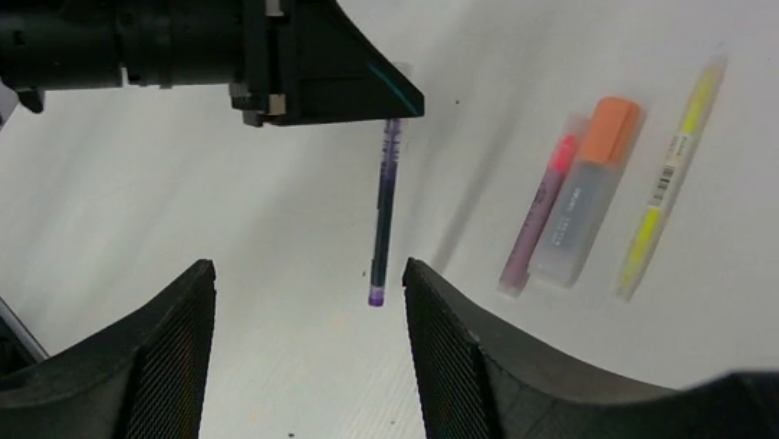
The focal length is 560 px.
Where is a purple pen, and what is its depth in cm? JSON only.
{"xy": [394, 125], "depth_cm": 32.1}
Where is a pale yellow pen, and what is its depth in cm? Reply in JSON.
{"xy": [697, 111], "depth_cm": 31.5}
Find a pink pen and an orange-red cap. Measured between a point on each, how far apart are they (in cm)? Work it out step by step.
Pink pen: at (515, 274), depth ≈ 33.2 cm
Orange-red cap: at (614, 123), depth ≈ 32.4 cm
Gap in the image plane ≈ 10.4 cm
Depth gap = 33.2 - 32.4 = 0.8 cm
Total distance = sqrt(gap in the image plane^2 + depth gap^2) = sqrt(10.4^2 + 0.8^2) = 10.4 cm
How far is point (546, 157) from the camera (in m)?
0.352
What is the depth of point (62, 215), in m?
0.573
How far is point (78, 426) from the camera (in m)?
0.065
